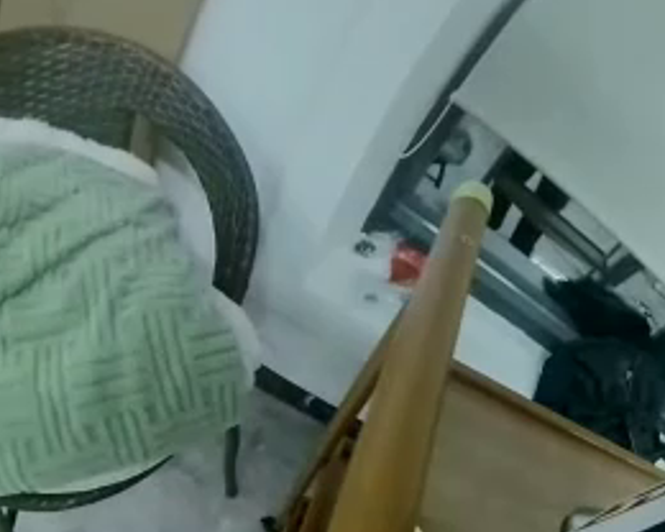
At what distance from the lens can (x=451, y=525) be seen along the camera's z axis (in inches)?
9.09

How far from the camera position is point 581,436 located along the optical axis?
0.30 meters

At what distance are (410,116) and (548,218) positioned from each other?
1.17 m

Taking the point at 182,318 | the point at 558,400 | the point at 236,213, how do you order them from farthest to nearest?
1. the point at 558,400
2. the point at 236,213
3. the point at 182,318

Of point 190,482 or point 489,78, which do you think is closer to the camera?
point 489,78

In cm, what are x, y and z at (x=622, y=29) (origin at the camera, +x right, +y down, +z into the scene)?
(41.3, -43.5, 50.8)

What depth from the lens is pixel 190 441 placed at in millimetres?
446

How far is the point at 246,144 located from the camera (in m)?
0.70

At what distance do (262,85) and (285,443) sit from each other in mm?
752

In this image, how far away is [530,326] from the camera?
0.90 metres

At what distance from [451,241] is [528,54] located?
0.58 meters

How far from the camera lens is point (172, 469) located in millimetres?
838

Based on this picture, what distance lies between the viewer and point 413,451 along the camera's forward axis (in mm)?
120

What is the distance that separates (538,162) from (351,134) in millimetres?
343

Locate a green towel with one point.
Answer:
(52, 326)

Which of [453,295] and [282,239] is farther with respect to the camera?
[282,239]

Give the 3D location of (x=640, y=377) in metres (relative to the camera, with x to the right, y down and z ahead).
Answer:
(0.733, 0.245, 0.709)

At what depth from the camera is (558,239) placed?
1.50 m
